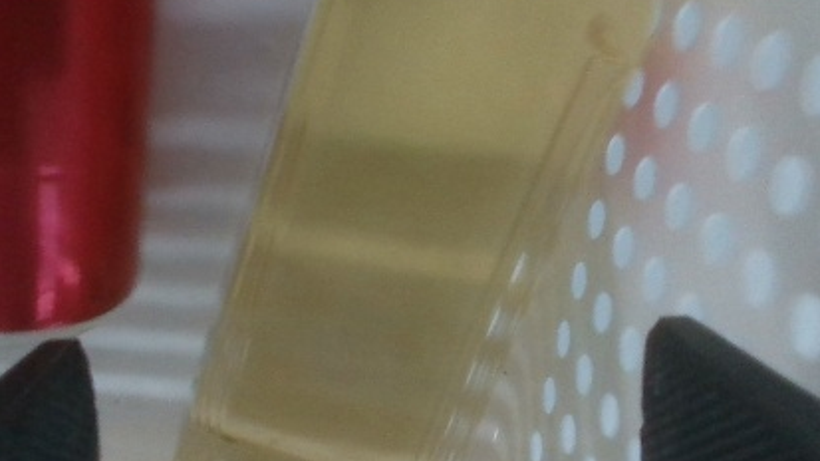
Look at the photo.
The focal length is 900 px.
Distance from the fingertips to the bottle at (477, 38): 12 cm.
